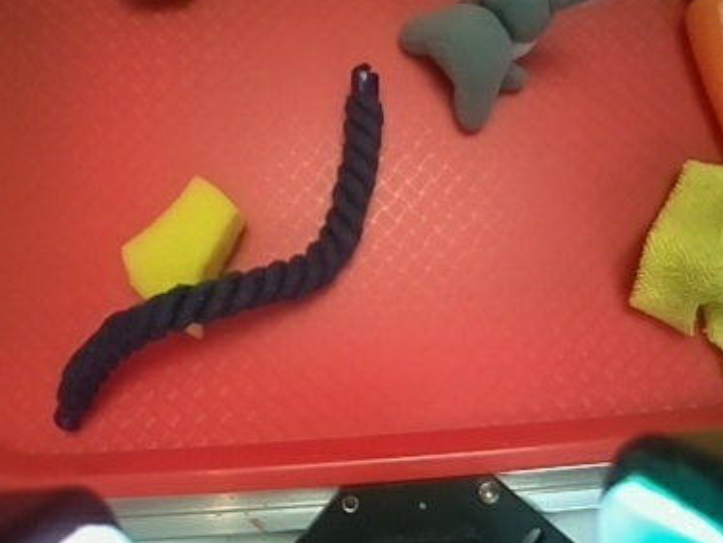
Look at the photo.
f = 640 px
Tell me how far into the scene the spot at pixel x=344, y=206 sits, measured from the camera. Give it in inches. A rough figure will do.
11 in from the camera.
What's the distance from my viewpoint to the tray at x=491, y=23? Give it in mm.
272 mm, roughly.
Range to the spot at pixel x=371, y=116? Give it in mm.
Looks like 287 mm.
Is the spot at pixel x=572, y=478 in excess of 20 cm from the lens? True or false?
True
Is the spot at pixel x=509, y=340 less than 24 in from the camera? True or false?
True
